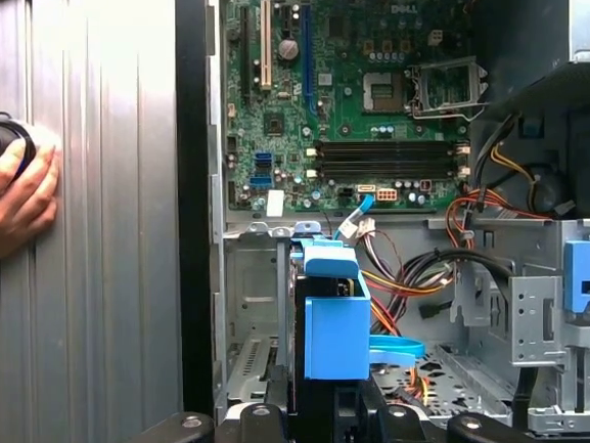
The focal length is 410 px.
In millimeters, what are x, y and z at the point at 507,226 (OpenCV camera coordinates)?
(176, 4, 332)

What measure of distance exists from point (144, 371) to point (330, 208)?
0.872 ft

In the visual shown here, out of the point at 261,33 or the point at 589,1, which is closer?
the point at 589,1

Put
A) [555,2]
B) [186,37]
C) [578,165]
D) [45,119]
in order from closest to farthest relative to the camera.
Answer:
[186,37], [555,2], [578,165], [45,119]

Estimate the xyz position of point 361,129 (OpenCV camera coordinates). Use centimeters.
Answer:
(6.7, -9.2, 40.7)

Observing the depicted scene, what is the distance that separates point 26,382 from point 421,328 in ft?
1.408

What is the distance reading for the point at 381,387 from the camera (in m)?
0.327

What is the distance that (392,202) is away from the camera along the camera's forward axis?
0.408m

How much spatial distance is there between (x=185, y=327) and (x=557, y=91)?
33.8 centimetres

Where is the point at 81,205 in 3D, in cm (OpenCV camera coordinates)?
(-22.8, -1.7, 42.9)

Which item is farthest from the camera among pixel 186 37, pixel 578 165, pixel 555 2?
pixel 578 165

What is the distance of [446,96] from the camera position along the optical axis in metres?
0.401

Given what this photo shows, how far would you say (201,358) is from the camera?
0.254 m

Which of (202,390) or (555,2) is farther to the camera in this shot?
(555,2)

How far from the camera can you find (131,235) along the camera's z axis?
16.92 inches

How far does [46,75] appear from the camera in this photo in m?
0.429

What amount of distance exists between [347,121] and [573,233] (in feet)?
0.732

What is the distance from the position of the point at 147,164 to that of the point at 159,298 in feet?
0.470

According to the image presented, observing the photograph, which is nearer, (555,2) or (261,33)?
(555,2)

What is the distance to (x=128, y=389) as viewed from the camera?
1.417ft

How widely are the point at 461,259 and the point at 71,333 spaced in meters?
0.409

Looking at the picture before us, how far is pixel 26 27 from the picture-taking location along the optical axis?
1.412 ft

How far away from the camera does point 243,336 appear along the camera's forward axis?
0.422 m
